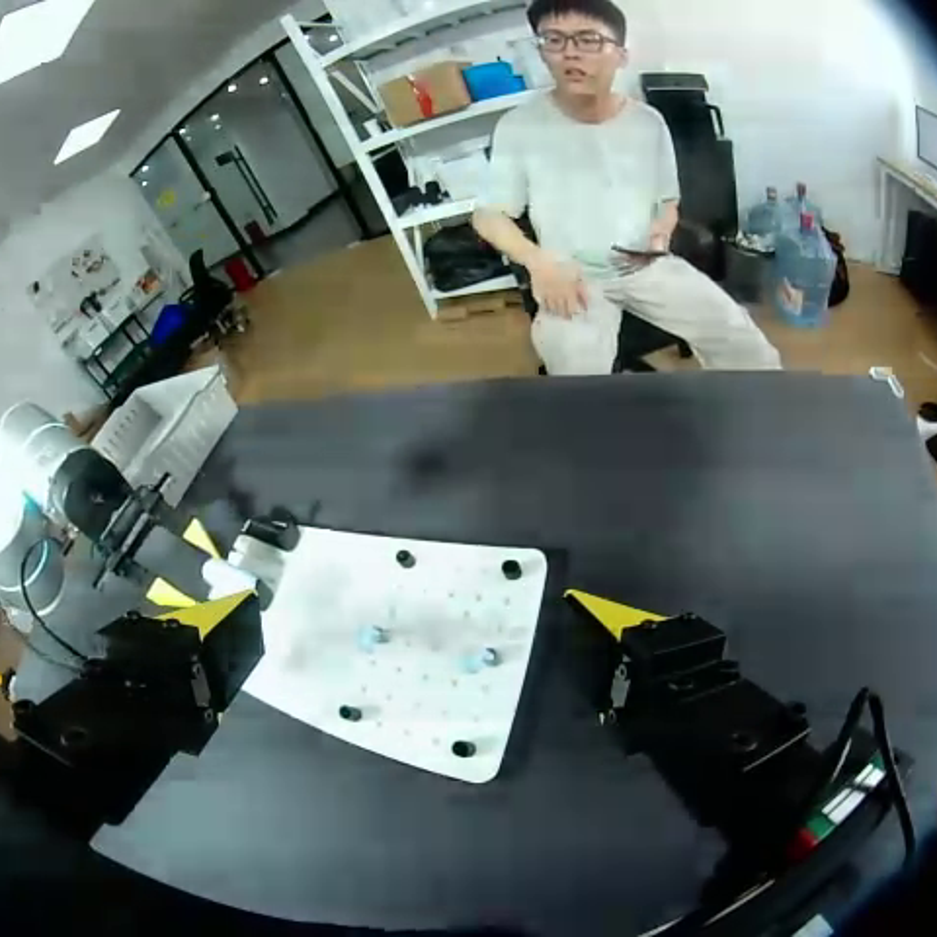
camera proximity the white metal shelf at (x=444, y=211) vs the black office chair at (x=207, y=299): The white metal shelf
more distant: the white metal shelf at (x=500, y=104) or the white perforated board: The white metal shelf
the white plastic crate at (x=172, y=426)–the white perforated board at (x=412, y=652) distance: 43 cm
